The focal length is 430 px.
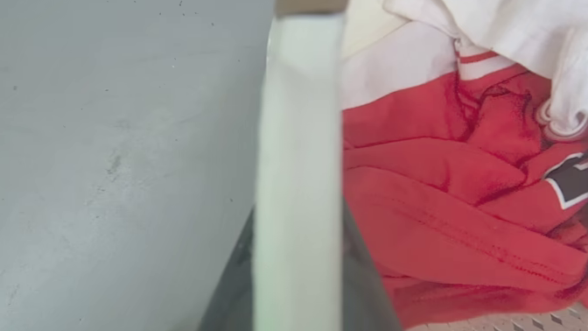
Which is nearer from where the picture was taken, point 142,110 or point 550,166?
point 550,166

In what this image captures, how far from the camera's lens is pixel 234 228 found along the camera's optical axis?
453mm

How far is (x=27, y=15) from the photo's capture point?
1.377 feet

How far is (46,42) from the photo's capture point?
42.3cm

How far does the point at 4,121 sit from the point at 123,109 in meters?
0.11

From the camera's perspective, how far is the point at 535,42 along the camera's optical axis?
205 millimetres

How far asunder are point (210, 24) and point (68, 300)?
312 millimetres

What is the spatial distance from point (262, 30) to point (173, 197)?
192 millimetres

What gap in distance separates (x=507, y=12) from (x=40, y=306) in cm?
47.4

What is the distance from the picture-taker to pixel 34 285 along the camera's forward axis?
429 millimetres

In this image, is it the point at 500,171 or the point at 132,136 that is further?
the point at 132,136

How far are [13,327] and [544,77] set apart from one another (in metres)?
0.50

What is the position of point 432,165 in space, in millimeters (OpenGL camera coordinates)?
(71, 0, -218)

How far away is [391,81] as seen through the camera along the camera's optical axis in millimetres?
230

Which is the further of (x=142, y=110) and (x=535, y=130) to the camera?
(x=142, y=110)

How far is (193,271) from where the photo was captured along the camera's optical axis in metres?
0.46

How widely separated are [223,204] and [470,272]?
0.29 meters

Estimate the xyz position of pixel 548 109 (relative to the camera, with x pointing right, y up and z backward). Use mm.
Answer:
(125, 28, -205)

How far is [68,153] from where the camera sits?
43.0 centimetres

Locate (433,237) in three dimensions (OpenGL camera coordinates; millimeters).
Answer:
(68, -35, -206)

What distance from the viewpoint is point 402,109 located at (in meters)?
0.23
